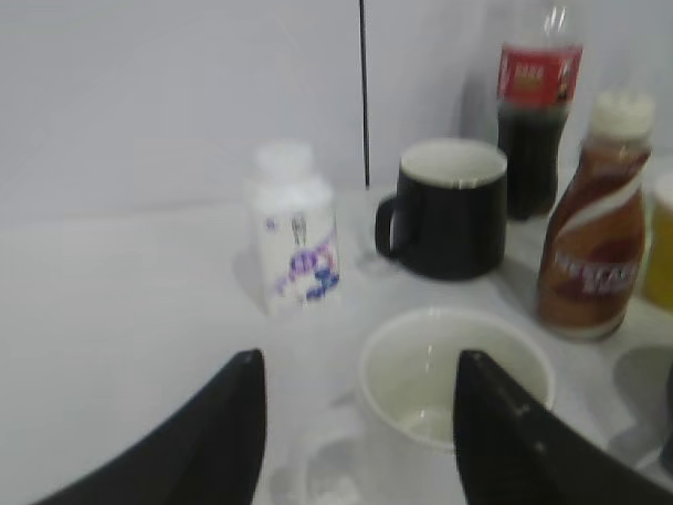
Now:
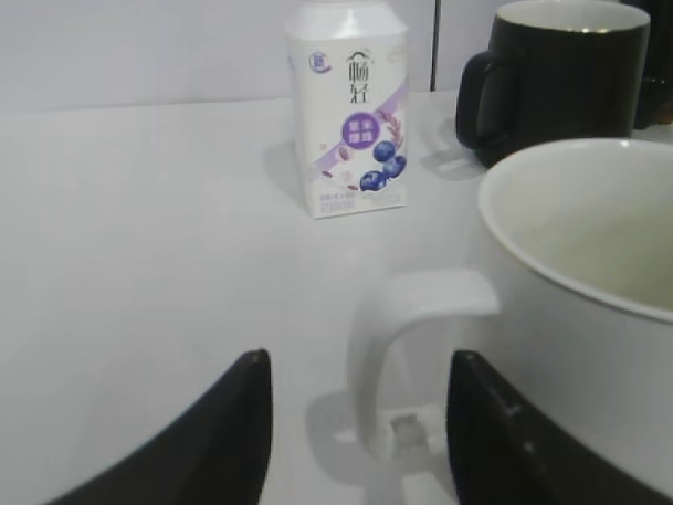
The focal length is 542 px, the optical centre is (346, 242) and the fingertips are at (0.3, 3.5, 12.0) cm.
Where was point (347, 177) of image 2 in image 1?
[296, 293]
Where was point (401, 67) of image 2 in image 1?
[329, 220]
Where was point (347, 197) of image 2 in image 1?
[296, 304]
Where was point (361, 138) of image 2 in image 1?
[304, 266]
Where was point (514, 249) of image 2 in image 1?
[370, 401]
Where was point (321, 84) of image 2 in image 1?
[273, 237]
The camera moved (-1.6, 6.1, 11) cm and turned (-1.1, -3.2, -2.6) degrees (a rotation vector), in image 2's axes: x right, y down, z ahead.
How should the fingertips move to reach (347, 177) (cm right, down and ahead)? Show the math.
Same point in image 1: (296, 293)
Lens distortion: small
Without the rotation = (296, 293) rotated by (1.1, 3.2, 2.6) degrees = (324, 281)
Parallax in y = 281 − 177 = 104 px
Pixels from centre = 281 − 242 = 39 px
Depth = (focal length × move down − pixels from centre × move ahead) ÷ parallax = (542 × 6.1 − 39 × 11) ÷ 104 = (3306.2 − 429) ÷ 104 = 2877.2 ÷ 104 = 27.7 cm
Right of the camera = (x − centre x) × depth ÷ focal length = (347 − 346) × 27.7 ÷ 542 = 0.1 cm
Down from the camera = (y − centre y) × depth ÷ focal length = (177 − 242) × 27.7 ÷ 542 = -3.3 cm
From the fingertips = (right, down, depth) − fingertips = (0.1, -3.3, 27.7) − (0.3, 3.5, 12.0) = (-0.2, -6.8, 15.7) cm
Between the fingers? no
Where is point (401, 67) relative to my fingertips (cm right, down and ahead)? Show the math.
Same point in image 1: (329, 220)
Lens distortion: small
Without the rotation = (329, 220) rotated by (1.1, 3.2, 2.6) degrees = (361, 210)
Parallax in y = 210 − 67 = 143 px
Pixels from centre = 210 − 242 = -32 px
Depth = (focal length × move down − pixels from centre × move ahead) ÷ parallax = (542 × 6.1 − (-32) × 11) ÷ 143 = (3306.2 − (-352)) ÷ 143 = 3658.2 ÷ 143 = 25.6 cm
Right of the camera = (x − centre x) × depth ÷ focal length = (401 − 346) × 25.6 ÷ 542 = 2.6 cm
Down from the camera = (y − centre y) × depth ÷ focal length = (67 − 242) × 25.6 ÷ 542 = -8.3 cm
From the fingertips = (right, down, depth) − fingertips = (2.6, -8.3, 25.6) − (0.3, 3.5, 12.0) = (2.3, -11.8, 13.6) cm
Between the fingers? no
